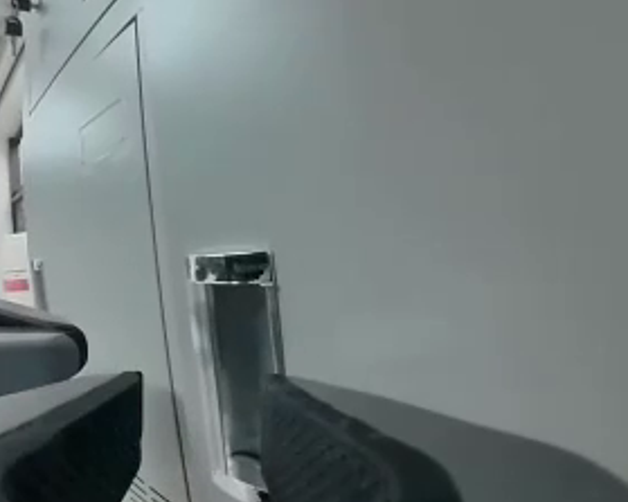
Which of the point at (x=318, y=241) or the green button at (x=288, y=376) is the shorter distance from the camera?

Can't see any green button.

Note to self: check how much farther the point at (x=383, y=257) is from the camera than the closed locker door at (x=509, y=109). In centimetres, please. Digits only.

2.3

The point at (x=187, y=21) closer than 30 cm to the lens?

Yes.

